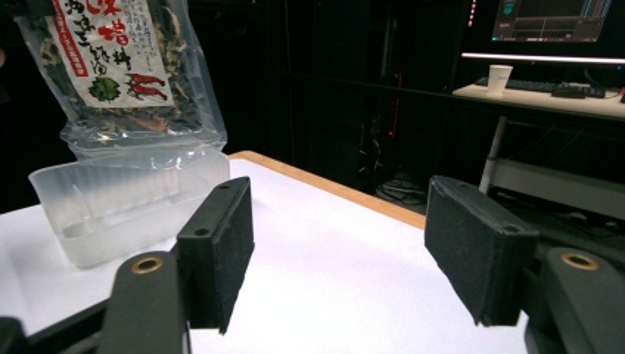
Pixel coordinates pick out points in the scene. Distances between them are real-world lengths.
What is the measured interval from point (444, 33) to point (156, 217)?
64.94 inches

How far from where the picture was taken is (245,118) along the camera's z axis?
165.1cm

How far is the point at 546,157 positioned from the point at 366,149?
38.82 inches

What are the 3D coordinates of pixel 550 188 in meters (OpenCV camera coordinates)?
(1.132, 0.054, 1.507)

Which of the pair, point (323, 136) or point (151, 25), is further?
point (323, 136)

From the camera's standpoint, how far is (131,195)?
51.3 centimetres

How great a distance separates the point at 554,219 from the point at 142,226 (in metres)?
2.149

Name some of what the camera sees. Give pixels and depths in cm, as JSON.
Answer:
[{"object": "tray", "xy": [118, 199], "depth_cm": 49.9}, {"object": "paper cup", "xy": [498, 77], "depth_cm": 118.8}, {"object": "bag", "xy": [123, 70], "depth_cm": 33.8}]

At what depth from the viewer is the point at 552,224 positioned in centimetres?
176.9

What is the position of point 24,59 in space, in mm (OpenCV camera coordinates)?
(-883, -359, 979)

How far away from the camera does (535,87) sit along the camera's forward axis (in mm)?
1286

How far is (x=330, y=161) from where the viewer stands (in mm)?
1893

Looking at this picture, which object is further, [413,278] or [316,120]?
[316,120]

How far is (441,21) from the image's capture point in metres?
1.619

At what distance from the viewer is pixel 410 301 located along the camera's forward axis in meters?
0.355

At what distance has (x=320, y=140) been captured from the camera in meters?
1.875

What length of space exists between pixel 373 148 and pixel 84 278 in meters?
1.838

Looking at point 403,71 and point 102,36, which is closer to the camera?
point 102,36
